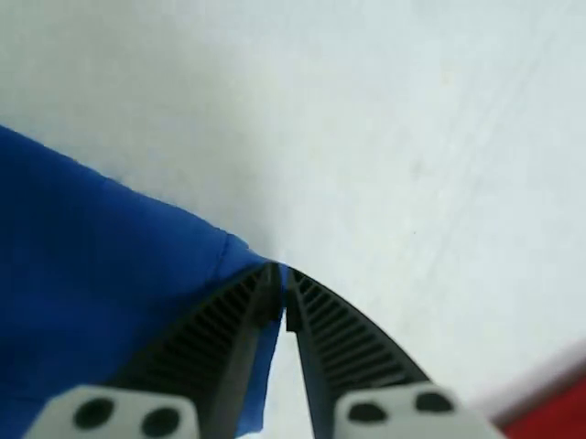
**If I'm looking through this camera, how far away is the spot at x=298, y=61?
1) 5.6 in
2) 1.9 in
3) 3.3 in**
1

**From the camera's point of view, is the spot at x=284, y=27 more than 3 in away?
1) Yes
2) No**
1

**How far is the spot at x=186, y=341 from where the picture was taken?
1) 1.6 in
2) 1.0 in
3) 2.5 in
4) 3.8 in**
4

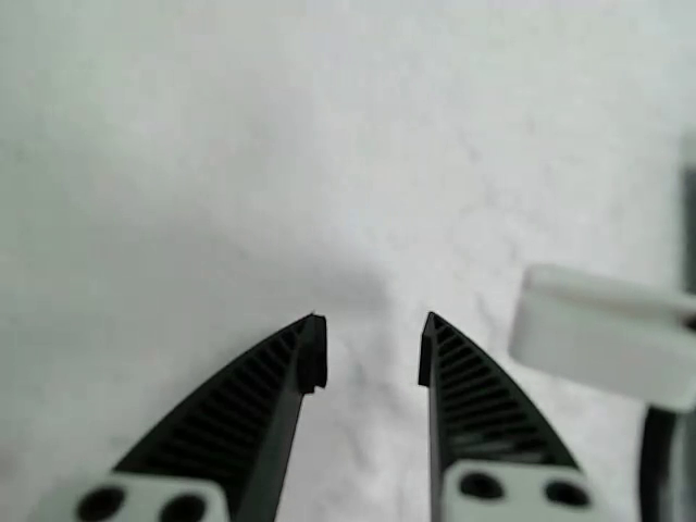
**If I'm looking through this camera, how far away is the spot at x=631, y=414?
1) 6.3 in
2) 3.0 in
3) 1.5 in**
1

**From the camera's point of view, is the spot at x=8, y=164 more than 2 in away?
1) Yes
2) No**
1

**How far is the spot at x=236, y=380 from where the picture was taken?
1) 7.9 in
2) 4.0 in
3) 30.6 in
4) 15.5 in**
2

